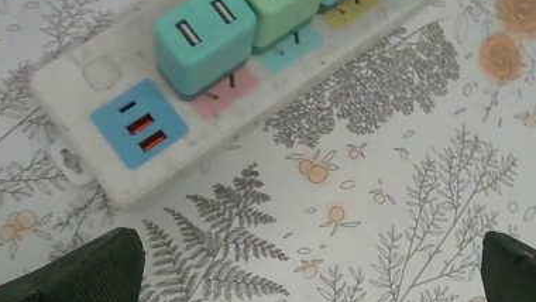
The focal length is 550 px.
Input: With the picture turned half a revolution, where would the white power strip lie relative to the gripper, left or right?
Output: Right.
Input: Cropping away the half of the image with the white power strip, which half would be kept, left or right?
Output: Right.
